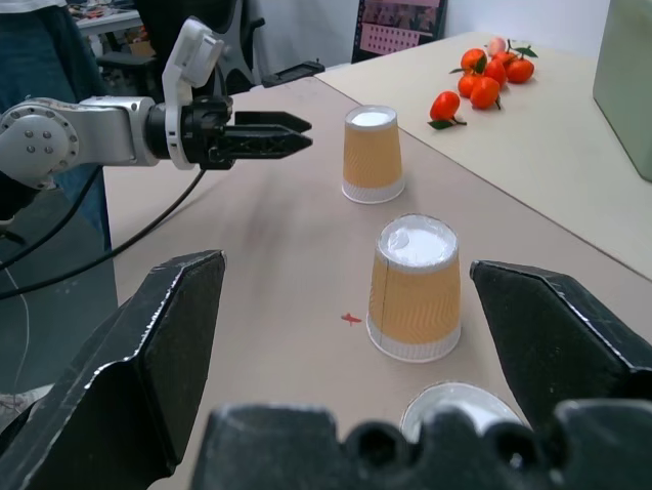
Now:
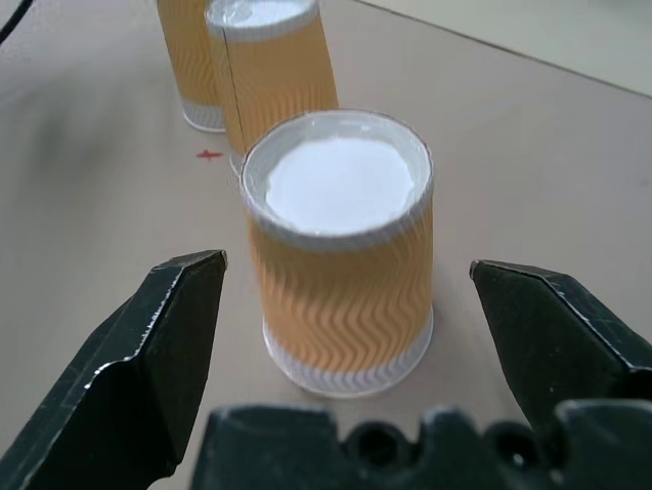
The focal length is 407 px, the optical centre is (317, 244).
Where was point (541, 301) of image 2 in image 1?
on the gripper
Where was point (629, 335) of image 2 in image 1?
on the gripper
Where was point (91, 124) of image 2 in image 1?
[261, 252]
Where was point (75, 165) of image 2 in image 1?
[246, 289]
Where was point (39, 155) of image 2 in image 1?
hidden
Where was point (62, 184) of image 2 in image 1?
[236, 304]
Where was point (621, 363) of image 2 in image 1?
on the gripper
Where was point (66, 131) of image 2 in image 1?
[242, 255]
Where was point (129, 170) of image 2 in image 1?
[285, 304]
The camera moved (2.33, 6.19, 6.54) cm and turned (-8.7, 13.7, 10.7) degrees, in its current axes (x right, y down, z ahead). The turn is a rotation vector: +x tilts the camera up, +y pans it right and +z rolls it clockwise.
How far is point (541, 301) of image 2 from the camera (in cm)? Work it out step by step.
Same point in image 1: it moves with the camera, so can't triangulate
Estimated depth ≈ 7.5 cm
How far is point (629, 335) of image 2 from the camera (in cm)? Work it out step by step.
Same point in image 1: it moves with the camera, so can't triangulate
Estimated depth ≈ 6.3 cm
